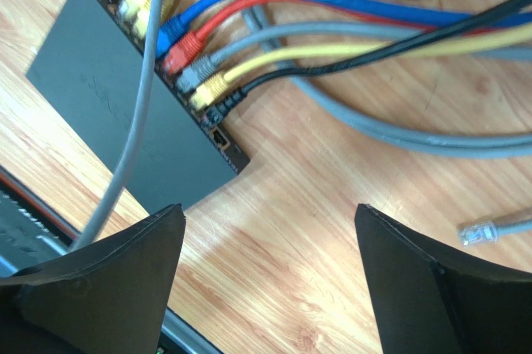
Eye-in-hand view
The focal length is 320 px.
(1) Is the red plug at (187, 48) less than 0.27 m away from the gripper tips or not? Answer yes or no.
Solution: yes
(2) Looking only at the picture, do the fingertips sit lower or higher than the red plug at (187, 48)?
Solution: lower
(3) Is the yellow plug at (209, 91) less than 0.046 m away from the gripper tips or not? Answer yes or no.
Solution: no
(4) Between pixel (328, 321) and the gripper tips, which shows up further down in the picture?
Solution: pixel (328, 321)
